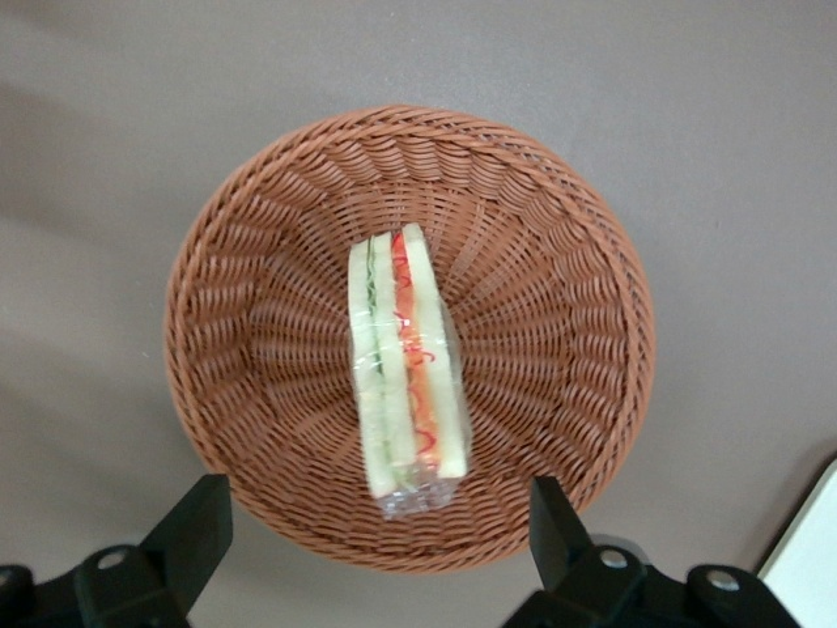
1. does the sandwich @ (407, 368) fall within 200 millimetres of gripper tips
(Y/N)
Y
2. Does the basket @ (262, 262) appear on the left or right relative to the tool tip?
left
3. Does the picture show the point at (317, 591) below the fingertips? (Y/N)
Y
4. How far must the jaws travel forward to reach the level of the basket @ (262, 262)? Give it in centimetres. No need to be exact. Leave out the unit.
18
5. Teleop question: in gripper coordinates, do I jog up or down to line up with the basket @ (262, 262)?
up
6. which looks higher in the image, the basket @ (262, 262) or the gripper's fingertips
the basket @ (262, 262)
